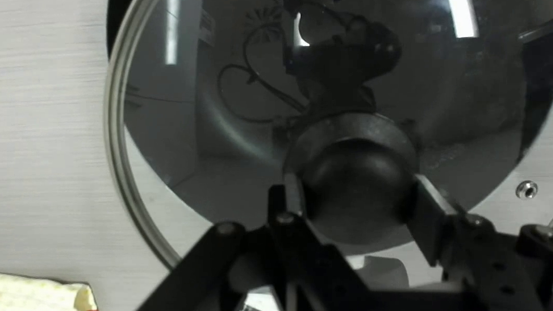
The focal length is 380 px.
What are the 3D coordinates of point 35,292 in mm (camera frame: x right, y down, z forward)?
(-280, 159, 448)

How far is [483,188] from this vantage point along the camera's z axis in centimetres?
20.4

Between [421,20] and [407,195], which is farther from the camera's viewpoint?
[421,20]

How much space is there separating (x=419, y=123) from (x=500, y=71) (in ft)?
0.147

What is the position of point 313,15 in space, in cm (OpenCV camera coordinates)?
(1.8, -6.7, 18.4)

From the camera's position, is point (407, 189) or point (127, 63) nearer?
point (407, 189)

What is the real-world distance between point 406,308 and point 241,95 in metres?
0.138

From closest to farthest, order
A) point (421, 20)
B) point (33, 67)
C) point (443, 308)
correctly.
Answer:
point (443, 308) < point (421, 20) < point (33, 67)

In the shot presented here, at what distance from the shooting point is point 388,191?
0.155 m

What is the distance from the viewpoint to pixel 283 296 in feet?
0.395

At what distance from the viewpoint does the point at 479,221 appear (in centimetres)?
12.4

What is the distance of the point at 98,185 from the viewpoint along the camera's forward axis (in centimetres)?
39.3

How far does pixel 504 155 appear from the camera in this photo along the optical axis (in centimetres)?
19.8

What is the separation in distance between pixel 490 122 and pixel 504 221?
0.206m

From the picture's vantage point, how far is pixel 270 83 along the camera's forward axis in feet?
0.643

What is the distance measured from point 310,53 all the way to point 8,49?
301mm

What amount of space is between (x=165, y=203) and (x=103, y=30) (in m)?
0.173

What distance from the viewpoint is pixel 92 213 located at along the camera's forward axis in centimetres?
40.9

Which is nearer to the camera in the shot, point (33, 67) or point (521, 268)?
point (521, 268)

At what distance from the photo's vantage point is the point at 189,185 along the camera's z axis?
0.219m

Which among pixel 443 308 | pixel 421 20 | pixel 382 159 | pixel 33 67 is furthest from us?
pixel 33 67

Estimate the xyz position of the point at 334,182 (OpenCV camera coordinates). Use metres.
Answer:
(0.024, 0.011, 0.156)

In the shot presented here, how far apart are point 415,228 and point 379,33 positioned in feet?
0.308
